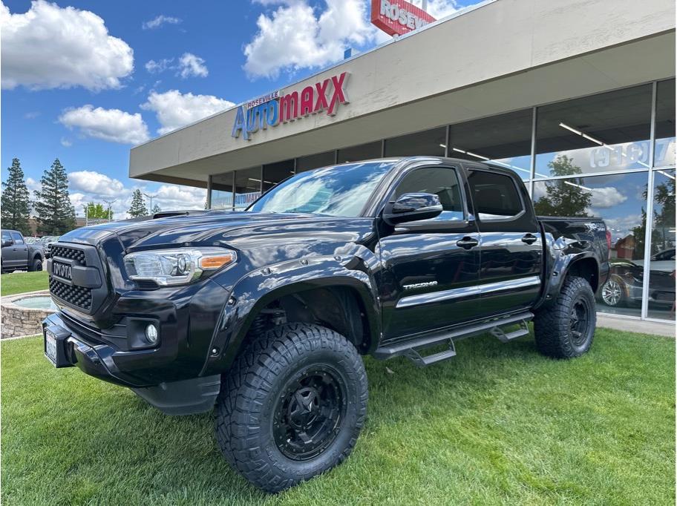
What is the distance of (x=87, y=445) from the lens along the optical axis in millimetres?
2682

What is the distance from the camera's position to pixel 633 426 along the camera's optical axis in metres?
2.99

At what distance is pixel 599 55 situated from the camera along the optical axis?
19.4ft

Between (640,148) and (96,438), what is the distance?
8290mm

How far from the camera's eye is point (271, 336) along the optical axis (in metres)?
2.30

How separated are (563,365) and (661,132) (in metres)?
4.93

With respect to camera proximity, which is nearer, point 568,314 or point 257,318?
point 257,318

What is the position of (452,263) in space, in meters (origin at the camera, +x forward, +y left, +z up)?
(3.16, -0.83, -0.08)

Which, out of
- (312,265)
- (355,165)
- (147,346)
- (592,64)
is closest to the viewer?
(147,346)

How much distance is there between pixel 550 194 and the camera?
8.13 metres

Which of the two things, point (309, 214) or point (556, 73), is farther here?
point (556, 73)

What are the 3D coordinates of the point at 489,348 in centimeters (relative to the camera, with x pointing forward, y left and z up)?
(497, -173, -109)

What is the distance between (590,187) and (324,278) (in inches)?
278

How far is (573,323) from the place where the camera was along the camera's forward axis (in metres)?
4.57

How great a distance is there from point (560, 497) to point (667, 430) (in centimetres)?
133

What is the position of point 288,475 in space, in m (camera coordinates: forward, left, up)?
(2.20, 0.25, -1.13)

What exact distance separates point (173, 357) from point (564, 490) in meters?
2.10

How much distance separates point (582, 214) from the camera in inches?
305

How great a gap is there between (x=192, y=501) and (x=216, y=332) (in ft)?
2.90

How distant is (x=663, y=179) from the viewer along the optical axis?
680 cm

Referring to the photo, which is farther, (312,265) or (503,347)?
(503,347)

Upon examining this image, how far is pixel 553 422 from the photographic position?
303cm

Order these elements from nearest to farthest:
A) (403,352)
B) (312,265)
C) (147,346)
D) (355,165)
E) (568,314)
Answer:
(147,346), (312,265), (403,352), (355,165), (568,314)
